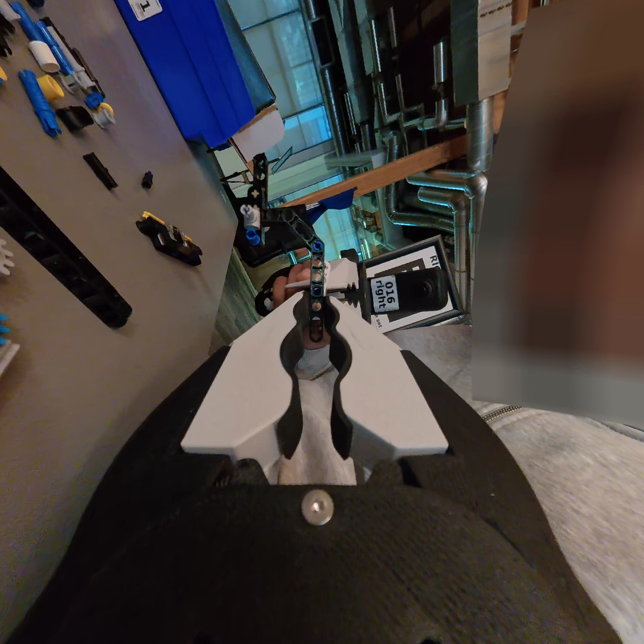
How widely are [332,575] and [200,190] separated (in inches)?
15.75

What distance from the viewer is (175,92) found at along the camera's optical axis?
340 millimetres

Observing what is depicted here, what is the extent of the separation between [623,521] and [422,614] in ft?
0.654

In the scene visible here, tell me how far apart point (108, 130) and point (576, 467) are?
0.364 metres

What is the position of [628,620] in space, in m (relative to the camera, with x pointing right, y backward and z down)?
(0.139, -0.124, 0.136)

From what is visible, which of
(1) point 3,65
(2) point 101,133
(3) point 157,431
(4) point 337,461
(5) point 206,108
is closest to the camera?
(3) point 157,431

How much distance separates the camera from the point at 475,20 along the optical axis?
75.14 inches

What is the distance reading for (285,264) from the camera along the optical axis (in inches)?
162.54

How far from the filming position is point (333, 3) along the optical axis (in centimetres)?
392.0

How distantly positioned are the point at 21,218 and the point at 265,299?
0.225 metres

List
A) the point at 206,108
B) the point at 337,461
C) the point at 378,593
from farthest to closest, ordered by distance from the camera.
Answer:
the point at 206,108, the point at 337,461, the point at 378,593

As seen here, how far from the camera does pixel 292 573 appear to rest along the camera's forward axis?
43 millimetres

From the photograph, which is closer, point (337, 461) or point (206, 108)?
point (337, 461)

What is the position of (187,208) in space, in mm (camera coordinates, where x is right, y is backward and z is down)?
(-130, -263, -110)

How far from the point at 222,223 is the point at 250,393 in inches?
14.97

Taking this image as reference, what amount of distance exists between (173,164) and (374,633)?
1.134 ft

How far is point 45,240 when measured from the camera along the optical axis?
0.270ft

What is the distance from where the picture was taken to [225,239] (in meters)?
0.375

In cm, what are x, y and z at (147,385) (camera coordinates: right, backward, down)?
(-7.1, -11.1, 2.6)

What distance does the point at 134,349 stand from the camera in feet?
0.366

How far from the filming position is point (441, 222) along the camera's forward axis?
10.736 feet

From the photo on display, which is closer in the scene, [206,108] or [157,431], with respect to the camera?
[157,431]

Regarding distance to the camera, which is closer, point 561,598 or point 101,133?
point 561,598
